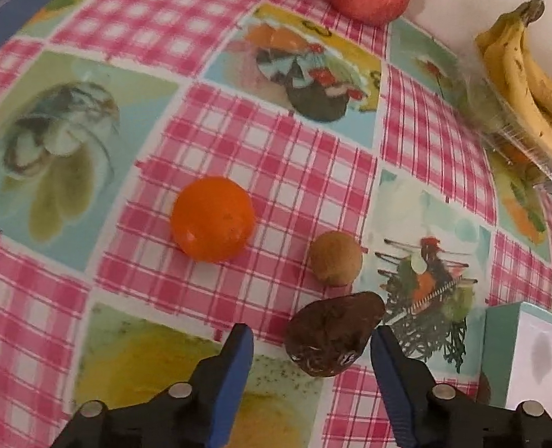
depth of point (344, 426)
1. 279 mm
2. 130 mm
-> 2
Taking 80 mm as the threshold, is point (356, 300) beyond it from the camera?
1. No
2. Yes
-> 2
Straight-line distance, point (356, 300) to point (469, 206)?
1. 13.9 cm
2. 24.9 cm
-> 1
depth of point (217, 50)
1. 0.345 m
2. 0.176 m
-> 2
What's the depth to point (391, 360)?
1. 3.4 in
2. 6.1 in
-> 1
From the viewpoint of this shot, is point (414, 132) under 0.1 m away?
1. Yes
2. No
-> 2
